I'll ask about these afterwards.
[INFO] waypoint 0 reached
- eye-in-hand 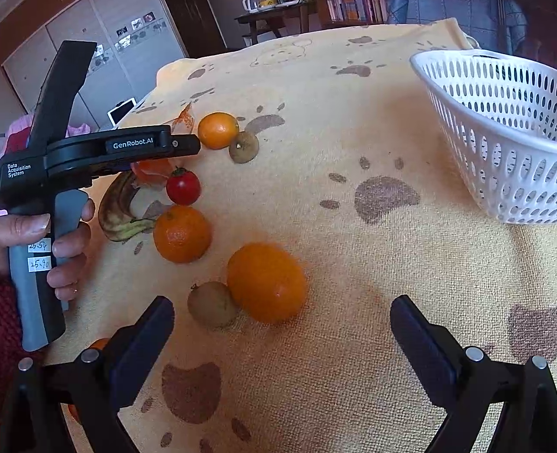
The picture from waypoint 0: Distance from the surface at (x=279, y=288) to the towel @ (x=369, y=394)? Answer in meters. 0.067
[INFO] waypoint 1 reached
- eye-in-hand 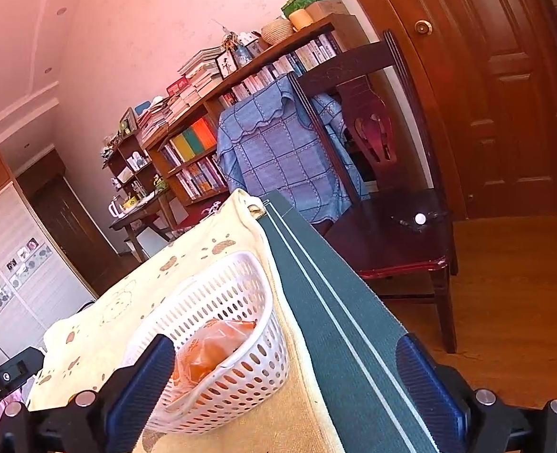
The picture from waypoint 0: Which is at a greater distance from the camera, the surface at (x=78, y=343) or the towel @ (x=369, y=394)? surface at (x=78, y=343)
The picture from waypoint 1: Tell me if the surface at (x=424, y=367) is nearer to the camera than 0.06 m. No
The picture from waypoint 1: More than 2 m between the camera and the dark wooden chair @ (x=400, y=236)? No
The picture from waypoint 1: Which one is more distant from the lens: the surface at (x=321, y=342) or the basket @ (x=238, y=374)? surface at (x=321, y=342)
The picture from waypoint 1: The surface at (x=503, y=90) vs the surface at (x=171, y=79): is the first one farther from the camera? No
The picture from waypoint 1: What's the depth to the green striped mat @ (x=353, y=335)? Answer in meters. 0.237
